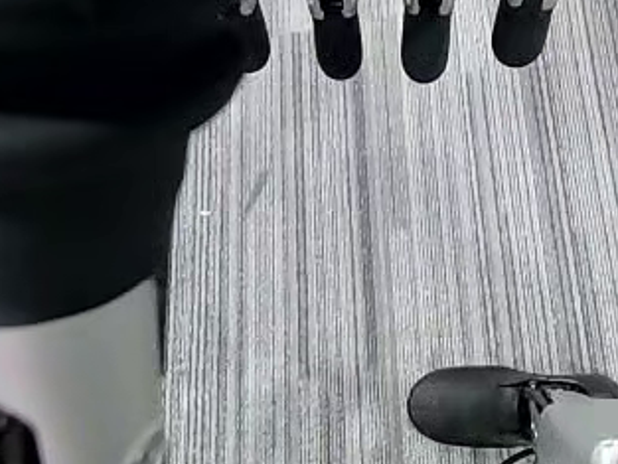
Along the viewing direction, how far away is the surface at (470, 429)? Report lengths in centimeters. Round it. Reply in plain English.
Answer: Close to 54 cm.
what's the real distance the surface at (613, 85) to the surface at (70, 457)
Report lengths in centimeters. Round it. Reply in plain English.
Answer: Just about 62 cm.
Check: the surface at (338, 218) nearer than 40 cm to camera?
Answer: No
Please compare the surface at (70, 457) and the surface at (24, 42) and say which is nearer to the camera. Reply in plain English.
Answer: The nearer one is the surface at (24, 42).
